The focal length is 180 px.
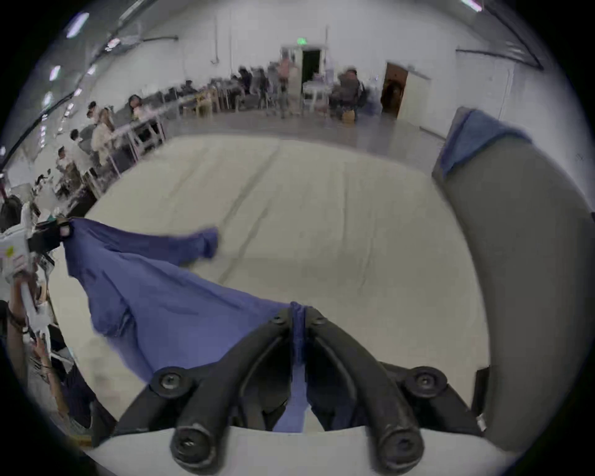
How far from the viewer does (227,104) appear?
3.593 m

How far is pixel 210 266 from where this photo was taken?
41.9 cm

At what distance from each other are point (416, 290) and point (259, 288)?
1.352 ft

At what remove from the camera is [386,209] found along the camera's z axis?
0.587 meters

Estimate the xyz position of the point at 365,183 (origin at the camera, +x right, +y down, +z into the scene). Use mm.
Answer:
(288, -232, 686)

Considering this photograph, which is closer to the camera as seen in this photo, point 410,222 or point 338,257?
point 338,257

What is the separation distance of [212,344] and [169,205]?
1.843 ft

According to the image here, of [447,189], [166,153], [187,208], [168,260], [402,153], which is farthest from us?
[402,153]

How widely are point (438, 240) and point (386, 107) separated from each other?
21.792 ft

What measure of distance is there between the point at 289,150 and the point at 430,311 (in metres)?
0.904

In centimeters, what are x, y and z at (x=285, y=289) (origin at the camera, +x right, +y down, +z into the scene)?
(-2.7, 11.8, 39.5)

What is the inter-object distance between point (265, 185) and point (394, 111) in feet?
22.309

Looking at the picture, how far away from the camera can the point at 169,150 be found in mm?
909

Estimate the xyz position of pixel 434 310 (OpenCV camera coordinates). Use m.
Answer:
(0.371, 0.196, 0.353)

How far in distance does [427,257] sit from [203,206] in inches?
30.20

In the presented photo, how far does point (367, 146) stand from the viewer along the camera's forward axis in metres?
2.411

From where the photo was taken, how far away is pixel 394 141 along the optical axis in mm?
2875

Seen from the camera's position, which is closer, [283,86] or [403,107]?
[283,86]

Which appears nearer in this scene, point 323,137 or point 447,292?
point 447,292

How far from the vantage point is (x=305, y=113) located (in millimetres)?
3358

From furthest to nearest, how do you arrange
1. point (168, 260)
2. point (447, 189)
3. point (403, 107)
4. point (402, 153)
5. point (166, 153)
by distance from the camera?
point (403, 107) → point (402, 153) → point (166, 153) → point (447, 189) → point (168, 260)

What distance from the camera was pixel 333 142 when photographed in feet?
7.751

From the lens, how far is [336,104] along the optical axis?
2.930 meters
